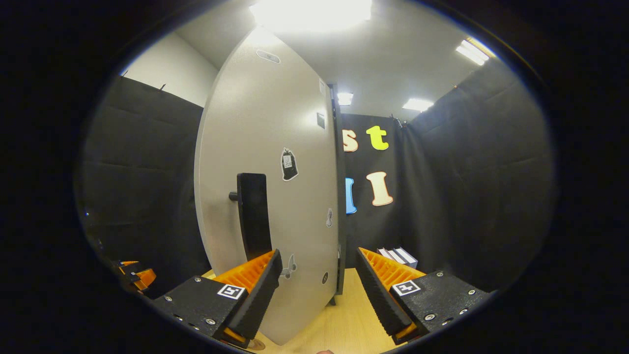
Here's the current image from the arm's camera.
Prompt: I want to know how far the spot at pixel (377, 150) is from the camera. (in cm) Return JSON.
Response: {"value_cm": 125.0}

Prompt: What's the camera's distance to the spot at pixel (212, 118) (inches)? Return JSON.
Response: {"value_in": 4.9}

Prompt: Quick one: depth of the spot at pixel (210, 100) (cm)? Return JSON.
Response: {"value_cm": 11.8}

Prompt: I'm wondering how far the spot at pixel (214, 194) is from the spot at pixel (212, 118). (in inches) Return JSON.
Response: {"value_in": 3.5}

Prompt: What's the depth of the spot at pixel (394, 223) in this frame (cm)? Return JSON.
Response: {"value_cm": 105.1}

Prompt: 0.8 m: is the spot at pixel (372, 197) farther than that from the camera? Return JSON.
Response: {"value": true}

